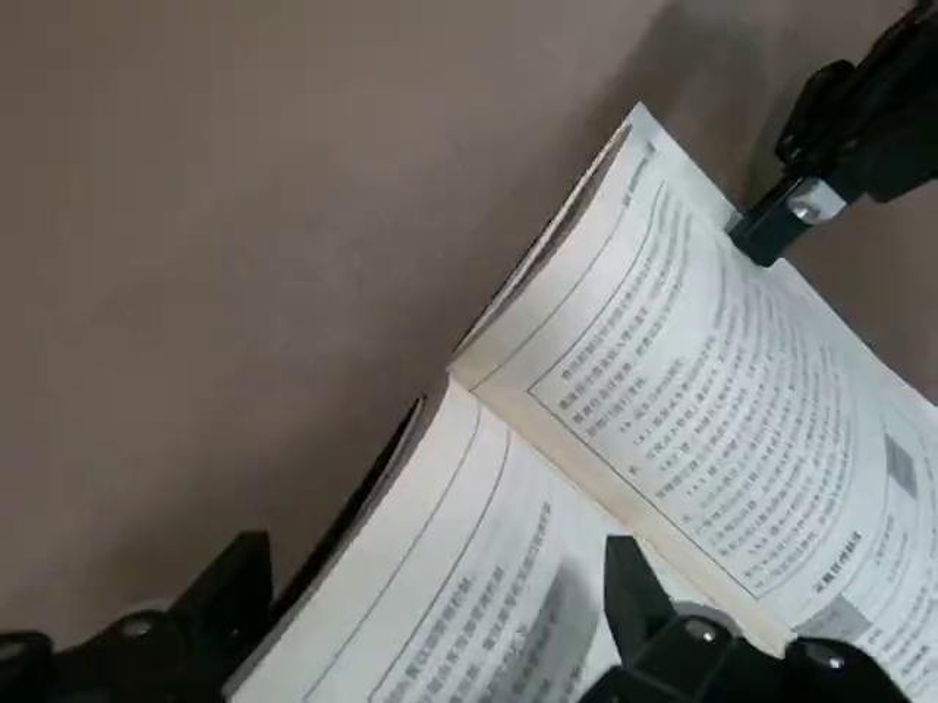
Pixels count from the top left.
Prompt: Please tell me how far I should go up or down in the gripper frame to center on the book. A rough figure will do.
Response: up by 4 centimetres

Prompt: Left or right: where is the book relative to the jaws?
Response: right

Prompt: What is the forward (approach-axis) distance from the jaw tips to the book? A rough figure will do.
Response: 4 centimetres

